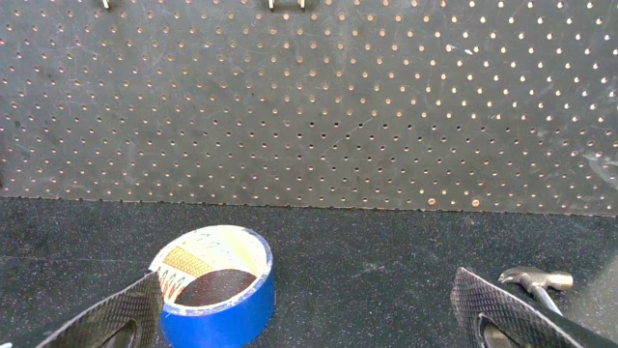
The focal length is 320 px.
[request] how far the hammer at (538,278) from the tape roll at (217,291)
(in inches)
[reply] 11.1
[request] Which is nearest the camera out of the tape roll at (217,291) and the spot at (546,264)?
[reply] tape roll at (217,291)
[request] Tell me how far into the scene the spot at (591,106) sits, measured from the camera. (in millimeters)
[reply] 323
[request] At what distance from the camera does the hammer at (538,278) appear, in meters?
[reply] 0.277
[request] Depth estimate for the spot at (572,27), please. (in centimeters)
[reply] 29.0
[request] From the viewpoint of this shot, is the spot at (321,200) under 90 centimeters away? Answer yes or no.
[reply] Yes
